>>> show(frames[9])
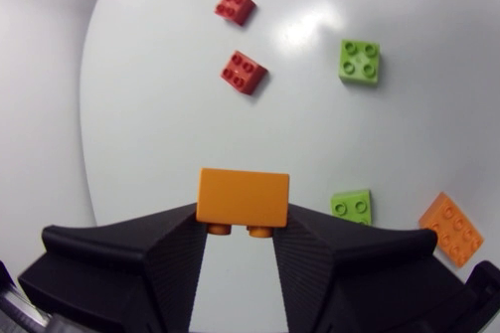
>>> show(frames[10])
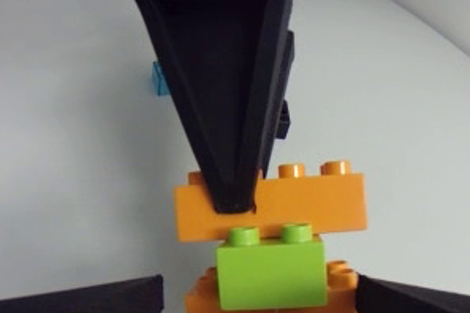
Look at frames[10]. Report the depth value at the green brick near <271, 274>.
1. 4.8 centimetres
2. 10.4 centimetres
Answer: 2
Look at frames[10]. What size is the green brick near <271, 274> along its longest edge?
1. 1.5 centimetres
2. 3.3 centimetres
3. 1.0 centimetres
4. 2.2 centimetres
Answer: 2
